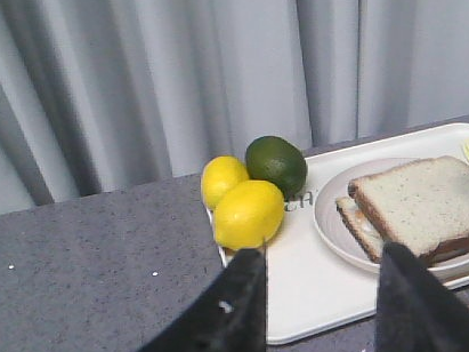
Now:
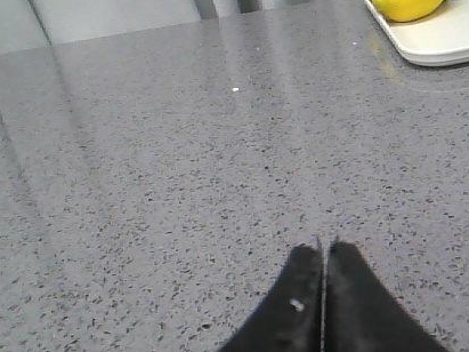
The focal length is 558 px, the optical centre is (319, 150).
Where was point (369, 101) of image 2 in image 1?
out of view
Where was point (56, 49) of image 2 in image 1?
out of view
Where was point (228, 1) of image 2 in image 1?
[63, 182]
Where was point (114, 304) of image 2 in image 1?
out of view
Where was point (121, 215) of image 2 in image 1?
out of view
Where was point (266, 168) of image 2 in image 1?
out of view
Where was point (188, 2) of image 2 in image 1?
[18, 188]
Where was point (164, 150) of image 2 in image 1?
out of view
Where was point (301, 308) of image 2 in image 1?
on the gripper
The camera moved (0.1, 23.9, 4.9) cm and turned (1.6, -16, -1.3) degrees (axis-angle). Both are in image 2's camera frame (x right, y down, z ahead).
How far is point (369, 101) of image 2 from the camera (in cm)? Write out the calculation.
Same point in image 1: out of view, so can't triangulate
Depth by eye ≈ 37.8 cm
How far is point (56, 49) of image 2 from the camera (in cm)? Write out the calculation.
Same point in image 1: out of view, so can't triangulate
Depth by eye ≈ 67.3 cm
